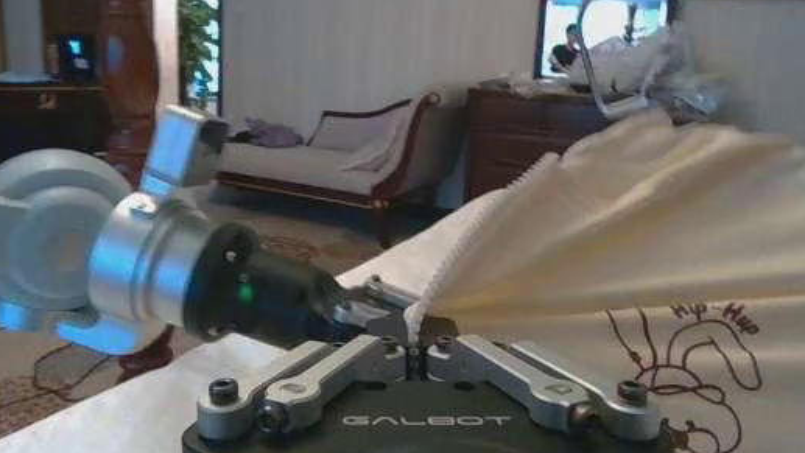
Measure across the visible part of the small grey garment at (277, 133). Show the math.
Actual size ≈ 31.6 cm
Endpoints: (251, 133), (298, 133)
Size in the image = 298 - 251 = 47 px
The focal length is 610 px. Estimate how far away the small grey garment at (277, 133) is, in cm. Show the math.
Depth = focal length × actual size / size in the image = 610 × 31.6 / 47 = 410.1 cm
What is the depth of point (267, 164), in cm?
365.0
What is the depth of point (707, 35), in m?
3.109
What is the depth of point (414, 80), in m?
3.914
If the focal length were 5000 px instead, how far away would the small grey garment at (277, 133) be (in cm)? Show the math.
Depth = focal length × actual size / size in the image = 5000 × 31.6 / 47 = 3361.7 cm
